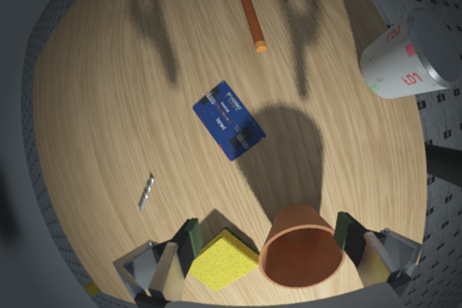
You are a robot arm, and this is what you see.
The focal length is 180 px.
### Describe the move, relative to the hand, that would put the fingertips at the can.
right 11.3 cm, up 14.1 cm and back 1.7 cm

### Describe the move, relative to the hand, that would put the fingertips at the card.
left 4.2 cm, up 8.4 cm and forward 9.7 cm

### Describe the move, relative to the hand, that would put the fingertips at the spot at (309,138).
right 5.3 cm, up 6.7 cm and forward 8.6 cm

